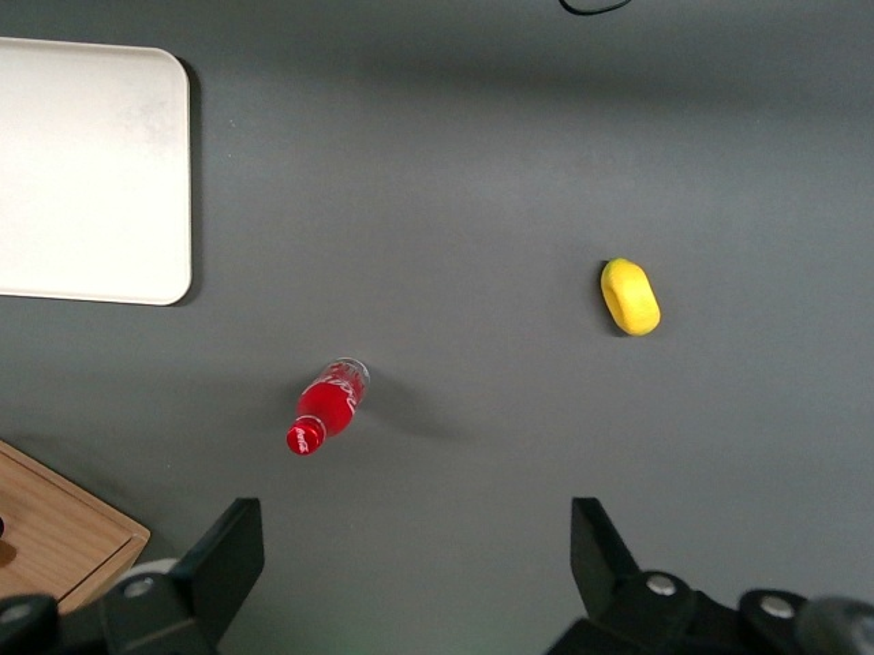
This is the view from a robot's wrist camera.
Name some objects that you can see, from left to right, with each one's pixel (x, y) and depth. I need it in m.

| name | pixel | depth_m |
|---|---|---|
| wooden box | [60, 541] | 0.553 |
| white rectangular tray | [94, 139] | 0.564 |
| red Coca-Cola bottle | [328, 404] | 0.469 |
| yellow mango | [627, 291] | 0.539 |

